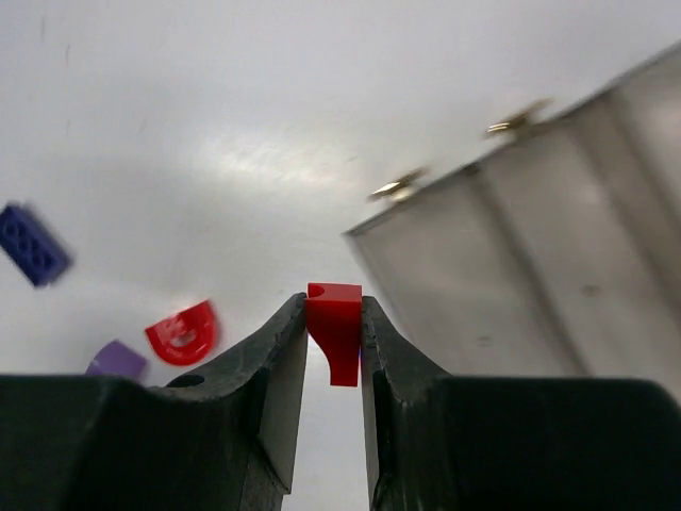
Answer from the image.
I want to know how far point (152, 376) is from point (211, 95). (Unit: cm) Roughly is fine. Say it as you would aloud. twenty-two centimetres
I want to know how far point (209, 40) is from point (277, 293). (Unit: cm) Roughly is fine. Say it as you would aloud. nineteen centimetres
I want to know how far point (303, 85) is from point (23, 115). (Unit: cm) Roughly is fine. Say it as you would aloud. twenty-three centimetres
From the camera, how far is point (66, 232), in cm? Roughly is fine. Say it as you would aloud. thirty-three centimetres
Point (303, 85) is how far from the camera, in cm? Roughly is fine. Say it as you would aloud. thirty centimetres
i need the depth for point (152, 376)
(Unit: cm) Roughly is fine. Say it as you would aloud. thirty-three centimetres
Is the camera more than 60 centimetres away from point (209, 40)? no
